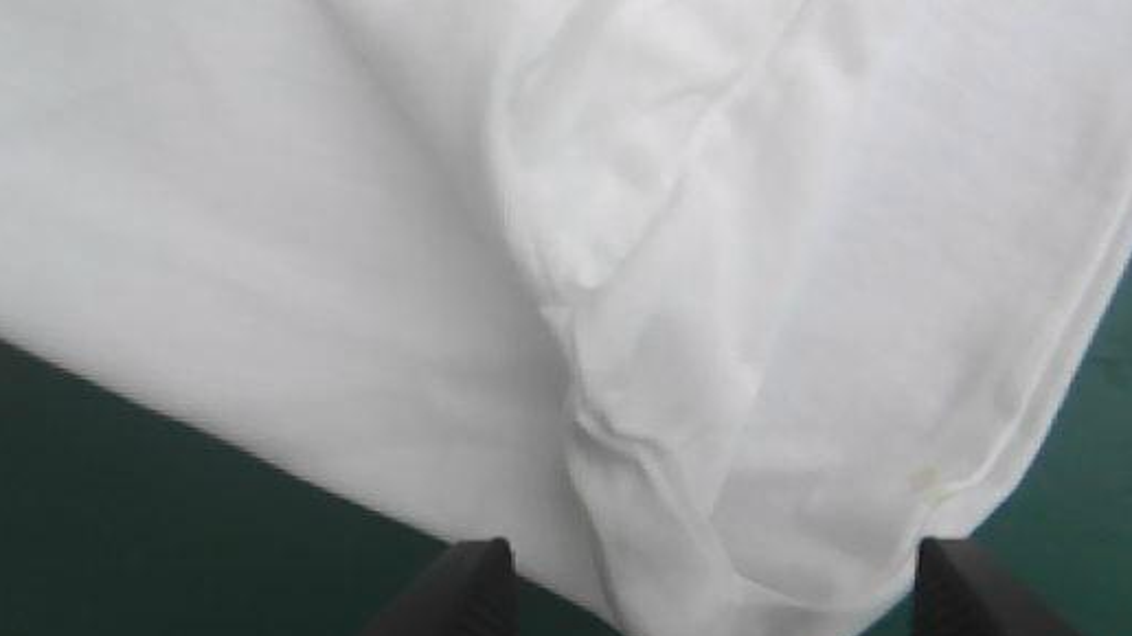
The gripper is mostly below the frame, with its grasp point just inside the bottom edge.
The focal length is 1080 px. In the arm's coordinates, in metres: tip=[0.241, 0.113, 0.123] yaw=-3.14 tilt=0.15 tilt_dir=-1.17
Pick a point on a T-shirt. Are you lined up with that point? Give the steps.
T-shirt: at (762, 606)
Where the gripper would land: (718, 481)
Offset right in the picture: about 0.008 m
Offset up in the picture: about -0.016 m
Picture right, in the arm's axes = (cos(yaw), sin(yaw)) = (cos(-3.14), sin(-3.14)) = (-1.000, -0.002)
Picture up, in the arm's axes = (-sin(yaw), cos(yaw)) = (0.002, -1.000)
Move = offset right * picture right + offset up * picture up = 0.008 * (-1.000, -0.002) + (-0.016) * (0.002, -1.000) = (-0.008, 0.016) m
Goal = tip + move = (0.241, 0.113) + (-0.008, 0.016) = (0.233, 0.129) m
Distance to move = sqrt((-0.008)^2 + 0.016^2) = 0.018 m
Lined up (within 0.02 m)? 0.018 < 0.02, so yes
